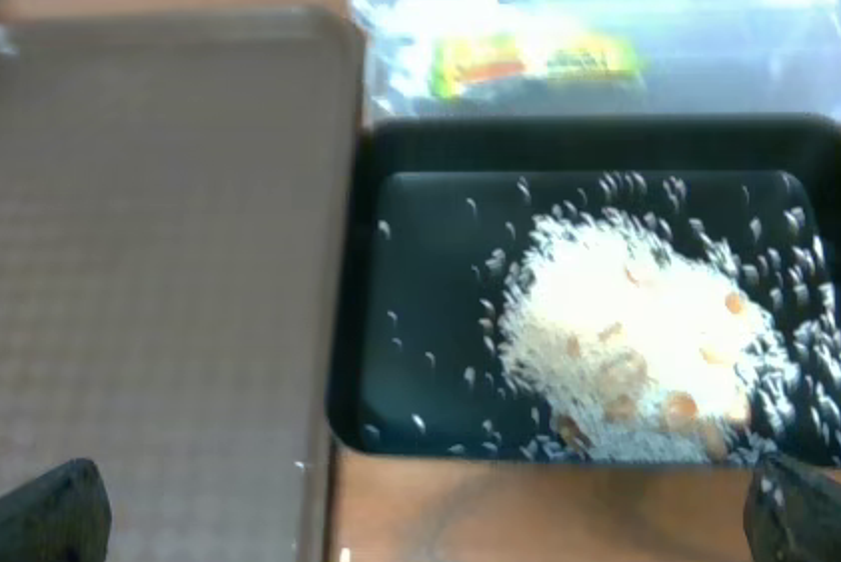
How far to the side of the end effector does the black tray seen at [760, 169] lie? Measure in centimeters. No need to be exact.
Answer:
right 20cm
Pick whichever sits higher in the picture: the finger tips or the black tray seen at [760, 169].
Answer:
the black tray seen at [760, 169]
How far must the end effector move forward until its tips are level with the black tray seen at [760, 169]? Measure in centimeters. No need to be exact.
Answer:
29cm
